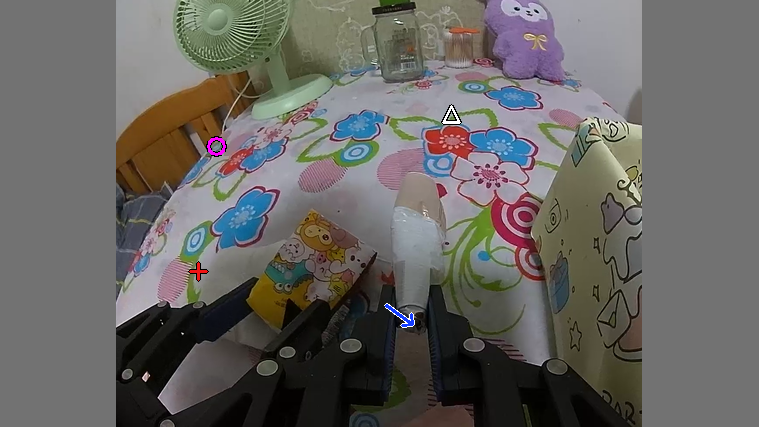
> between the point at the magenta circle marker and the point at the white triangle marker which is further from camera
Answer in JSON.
{"answer": "point at the magenta circle marker"}
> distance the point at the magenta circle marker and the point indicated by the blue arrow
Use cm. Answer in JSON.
{"answer_cm": 48.3}
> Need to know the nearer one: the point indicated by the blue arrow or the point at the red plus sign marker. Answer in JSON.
{"answer": "point indicated by the blue arrow"}
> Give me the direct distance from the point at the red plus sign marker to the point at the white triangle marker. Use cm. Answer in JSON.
{"answer_cm": 33.3}
